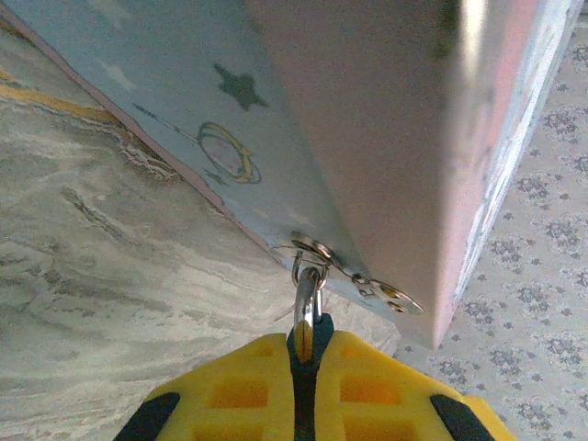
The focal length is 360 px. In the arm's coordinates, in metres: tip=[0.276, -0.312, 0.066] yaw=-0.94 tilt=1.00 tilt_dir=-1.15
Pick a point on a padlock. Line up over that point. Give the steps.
Padlock: at (307, 322)
Going straight down, the gripper lands at: (172, 279)
Error right in the picture ~ 0.001 m
Error up in the picture ~ 0.013 m, after correcting for the viewing angle (in raw pixels, the point is below the landing spot)
Picture right, in the arm's axes = (cos(yaw), sin(yaw)) = (cos(-0.94), sin(-0.94)) = (0.590, -0.808)
Picture up, in the arm's axes = (-sin(yaw), cos(yaw)) = (0.808, 0.590)
Move = error right * picture right + error up * picture up = 0.001 * (0.590, -0.808) + 0.013 * (0.808, 0.590) = (0.011, 0.007) m
New position = tip + move = (0.276, -0.312) + (0.011, 0.007) = (0.287, -0.305) m
Distance to move = sqrt(0.011**2 + 0.007**2) = 0.013 m
Lined up to begin with (within 0.02 m)? 0.013 < 0.02, so yes
